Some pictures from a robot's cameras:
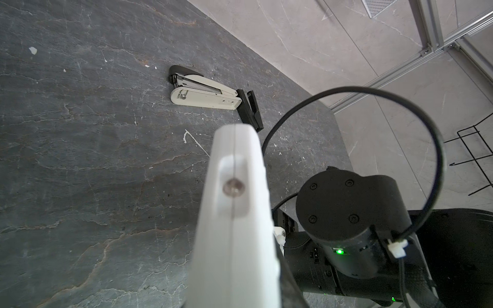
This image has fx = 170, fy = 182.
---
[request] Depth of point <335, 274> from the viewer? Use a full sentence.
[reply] The distance between the lens and point <335, 274> is 165 millimeters.
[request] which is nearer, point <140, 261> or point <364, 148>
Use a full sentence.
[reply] The nearer to the camera, of point <140, 261> and point <364, 148>, is point <140, 261>.
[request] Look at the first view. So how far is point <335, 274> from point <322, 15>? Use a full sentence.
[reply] distance from point <335, 274> to point <322, 15> is roughly 653 millimeters
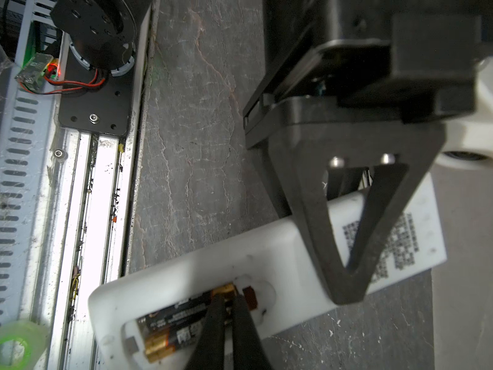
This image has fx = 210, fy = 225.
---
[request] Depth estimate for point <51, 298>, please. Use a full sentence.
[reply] Looking through the camera, point <51, 298> is about 205 millimeters away.
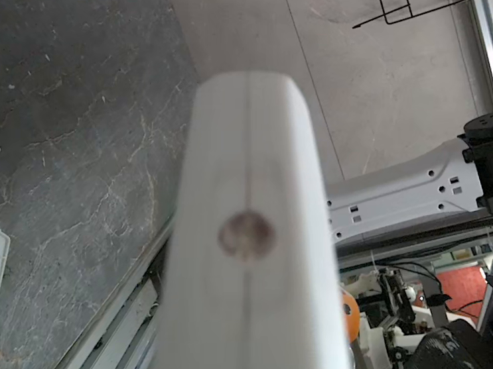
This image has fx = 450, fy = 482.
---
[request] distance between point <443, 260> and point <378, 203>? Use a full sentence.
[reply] The distance from point <443, 260> to point <378, 203> is 446 millimeters.
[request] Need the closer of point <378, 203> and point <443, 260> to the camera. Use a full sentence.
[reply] Of point <443, 260> and point <378, 203>, the one nearer the lens is point <378, 203>.
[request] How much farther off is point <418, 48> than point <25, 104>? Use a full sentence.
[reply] Along the optical axis, point <418, 48> is offset behind point <25, 104> by 352 millimeters.
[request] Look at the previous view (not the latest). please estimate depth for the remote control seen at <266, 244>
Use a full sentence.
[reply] The remote control seen at <266, 244> is at a depth of 98 millimeters.
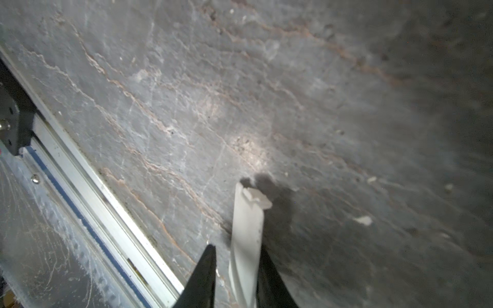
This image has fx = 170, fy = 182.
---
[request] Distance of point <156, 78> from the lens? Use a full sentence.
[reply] In this image, the depth of point <156, 78> is roughly 94 millimeters.
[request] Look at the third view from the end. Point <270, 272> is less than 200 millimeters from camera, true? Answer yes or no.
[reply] yes
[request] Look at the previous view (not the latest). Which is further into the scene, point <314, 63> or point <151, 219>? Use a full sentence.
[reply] Between point <314, 63> and point <151, 219>, the more distant from the lens is point <314, 63>.
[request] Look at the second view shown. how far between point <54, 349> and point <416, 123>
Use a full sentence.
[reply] The distance separating point <54, 349> and point <416, 123> is roughly 349 millimeters.
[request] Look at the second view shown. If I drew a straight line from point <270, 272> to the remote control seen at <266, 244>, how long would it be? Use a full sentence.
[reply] A string stretched from point <270, 272> to the remote control seen at <266, 244> would measure 12 millimeters.
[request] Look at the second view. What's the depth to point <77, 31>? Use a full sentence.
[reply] Along the camera's viewing axis, point <77, 31> is 167 millimeters out.
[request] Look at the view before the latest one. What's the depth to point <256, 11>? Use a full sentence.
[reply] Along the camera's viewing axis, point <256, 11> is 754 millimeters out.
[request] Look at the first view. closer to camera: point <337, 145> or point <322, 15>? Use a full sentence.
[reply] Of point <337, 145> and point <322, 15>, the camera is closer to point <322, 15>.
